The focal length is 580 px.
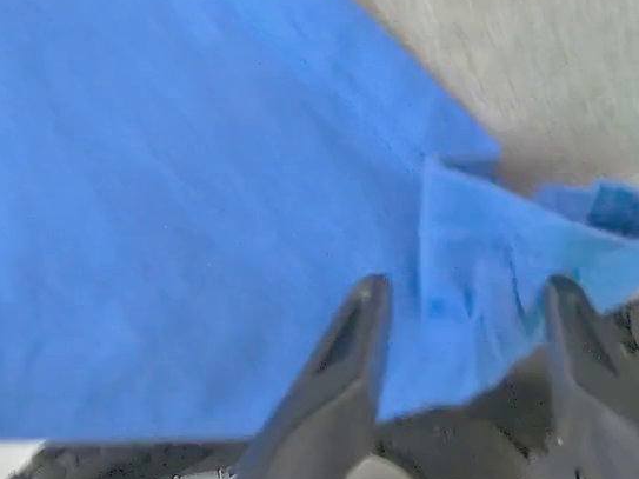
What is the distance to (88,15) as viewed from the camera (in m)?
0.17

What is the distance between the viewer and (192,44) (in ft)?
0.53

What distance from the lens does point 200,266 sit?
17.1cm

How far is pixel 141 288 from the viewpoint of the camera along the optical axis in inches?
7.08

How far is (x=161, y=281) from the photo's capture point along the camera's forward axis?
177 mm

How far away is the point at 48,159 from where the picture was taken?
0.18 m

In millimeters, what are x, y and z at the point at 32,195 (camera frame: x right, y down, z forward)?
(-78, -12, 184)

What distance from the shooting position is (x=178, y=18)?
16.1cm

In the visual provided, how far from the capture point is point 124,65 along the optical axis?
169 mm

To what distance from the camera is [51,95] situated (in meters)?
0.18

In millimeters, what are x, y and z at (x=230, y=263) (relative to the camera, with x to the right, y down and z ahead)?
(-23, 6, 167)
